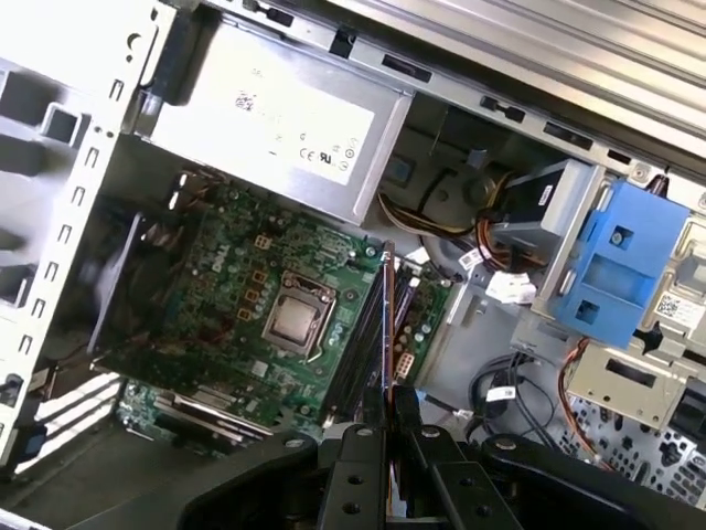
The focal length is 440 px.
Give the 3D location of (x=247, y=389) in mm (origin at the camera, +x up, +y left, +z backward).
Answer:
(-103, 91, -375)

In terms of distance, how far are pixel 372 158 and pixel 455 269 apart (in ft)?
0.605

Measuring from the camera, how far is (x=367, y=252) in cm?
38.6

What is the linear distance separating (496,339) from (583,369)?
6.41 inches

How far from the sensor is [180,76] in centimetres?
23.8

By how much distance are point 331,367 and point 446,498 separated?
0.318 meters

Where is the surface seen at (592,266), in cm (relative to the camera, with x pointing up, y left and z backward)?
(0.2, -13.0, -23.6)

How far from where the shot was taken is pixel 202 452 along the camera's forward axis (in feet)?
1.336

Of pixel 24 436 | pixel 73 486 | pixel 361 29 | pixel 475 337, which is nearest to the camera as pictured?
pixel 361 29

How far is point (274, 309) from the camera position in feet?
1.273

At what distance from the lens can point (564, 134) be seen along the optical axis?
22.8cm

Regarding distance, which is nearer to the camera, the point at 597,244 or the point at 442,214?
the point at 597,244

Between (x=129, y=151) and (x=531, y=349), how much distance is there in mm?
317

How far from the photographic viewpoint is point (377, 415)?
0.137 m

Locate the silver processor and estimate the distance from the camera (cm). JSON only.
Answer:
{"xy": [295, 322], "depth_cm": 38.9}

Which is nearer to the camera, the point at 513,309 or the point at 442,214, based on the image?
the point at 513,309

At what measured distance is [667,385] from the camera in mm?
242

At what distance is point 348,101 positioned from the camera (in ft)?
0.785
